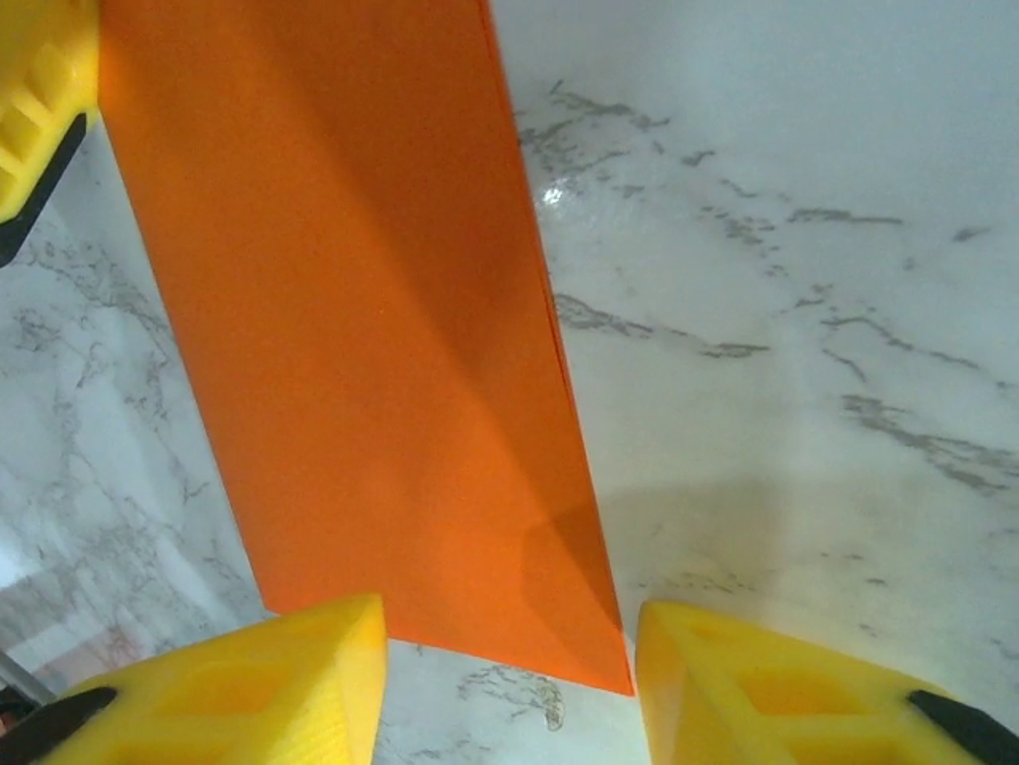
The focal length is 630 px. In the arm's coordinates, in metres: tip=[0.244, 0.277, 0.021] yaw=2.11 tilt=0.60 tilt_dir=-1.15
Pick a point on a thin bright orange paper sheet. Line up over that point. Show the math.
Thin bright orange paper sheet: pixel (316, 150)
Going straight down, the gripper lands at: (550, 591)
Gap right in the image ≈ -0.042 m
Gap up in the image ≈ 0.067 m
Image right, in the arm's axes = (cos(yaw), sin(yaw)) = (cos(2.11), sin(2.11)) = (-0.513, 0.858)
Image up, in the arm's axes = (-sin(yaw), cos(yaw)) = (-0.858, -0.513)
Move = gap right * image right + gap up * image up = -0.042 * (-0.513, 0.858) + 0.067 * (-0.858, -0.513) = (-0.036, -0.070) m
Target = tip + move = (0.244, 0.277) + (-0.036, -0.070) = (0.208, 0.207) m
Length of the move = sqrt((-0.036)^2 + (-0.070)^2) = 0.079 m
Lined up before moving (within 0.02 m)? 0.079 >= 0.02, so no
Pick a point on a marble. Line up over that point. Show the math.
Marble: pixel (776, 184)
Going straight down, the gripper lands at: (550, 591)
Gap right in the image ≈ 0.026 m
Gap up in the image ≈ 0.063 m
Image right, in the arm's axes = (cos(yaw), sin(yaw)) = (cos(2.11), sin(2.11)) = (-0.513, 0.858)
Image up, in the arm's axes = (-sin(yaw), cos(yaw)) = (-0.858, -0.513)
Move = gap right * image right + gap up * image up = 0.026 * (-0.513, 0.858) + 0.063 * (-0.858, -0.513) = (-0.067, -0.010) m
Target = tip + move = (0.244, 0.277) + (-0.067, -0.010) = (0.177, 0.267) m
Length of the move = sqrt((-0.067)^2 + (-0.010)^2) = 0.068 m
Lined up before moving (within 0.02 m)? 0.068 >= 0.02, so no
